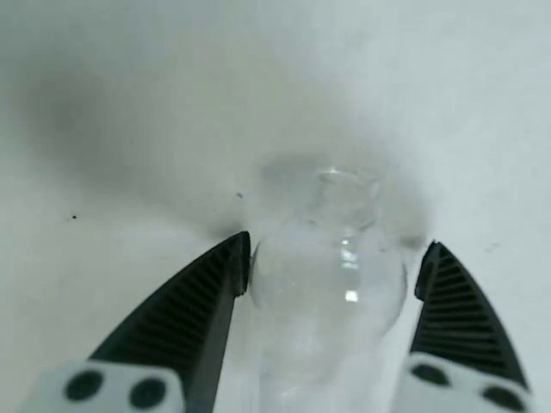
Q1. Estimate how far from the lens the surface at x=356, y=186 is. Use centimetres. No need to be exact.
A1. 13 cm.

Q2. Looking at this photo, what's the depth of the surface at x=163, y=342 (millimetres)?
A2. 88 mm.

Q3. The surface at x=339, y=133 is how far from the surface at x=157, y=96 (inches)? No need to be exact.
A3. 2 in.

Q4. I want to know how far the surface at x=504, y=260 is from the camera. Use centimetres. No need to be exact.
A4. 14 cm.

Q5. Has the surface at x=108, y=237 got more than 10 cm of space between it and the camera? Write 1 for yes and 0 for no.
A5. 1

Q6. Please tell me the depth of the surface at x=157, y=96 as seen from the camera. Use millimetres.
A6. 117 mm.

